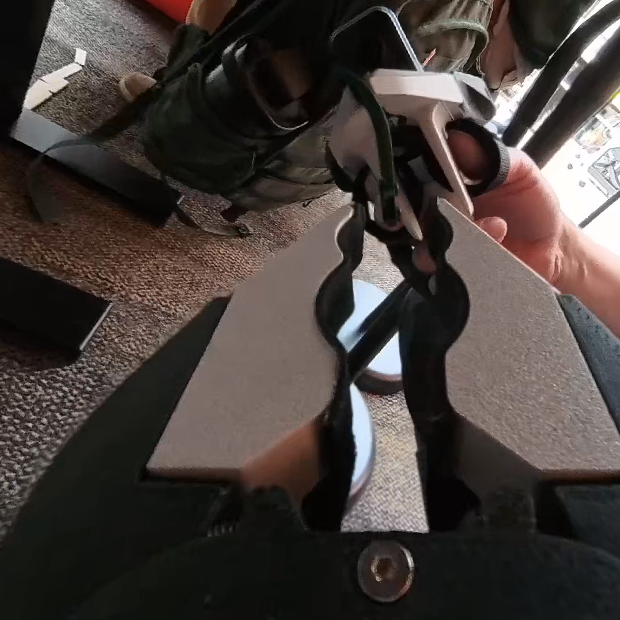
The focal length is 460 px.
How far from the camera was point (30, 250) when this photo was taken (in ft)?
2.115

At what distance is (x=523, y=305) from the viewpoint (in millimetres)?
86

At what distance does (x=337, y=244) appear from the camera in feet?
0.365

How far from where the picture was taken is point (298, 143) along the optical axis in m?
0.543

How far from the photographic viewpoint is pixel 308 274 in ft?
0.337

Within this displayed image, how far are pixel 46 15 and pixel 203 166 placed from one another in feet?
0.951

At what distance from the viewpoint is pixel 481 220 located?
0.215 m

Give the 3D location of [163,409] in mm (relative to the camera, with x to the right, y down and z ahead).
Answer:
(-21, 15, 81)

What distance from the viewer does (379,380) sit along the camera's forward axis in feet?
2.578

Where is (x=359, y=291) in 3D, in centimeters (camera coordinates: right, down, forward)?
(10.1, -3.8, 88.9)

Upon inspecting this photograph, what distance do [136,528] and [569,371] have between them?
0.066 metres

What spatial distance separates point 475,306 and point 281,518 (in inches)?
1.98

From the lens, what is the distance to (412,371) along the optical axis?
532 millimetres

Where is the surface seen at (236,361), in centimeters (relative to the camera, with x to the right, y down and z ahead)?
(-1.2, 0.8, 8.6)

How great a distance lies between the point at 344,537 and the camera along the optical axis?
57 millimetres
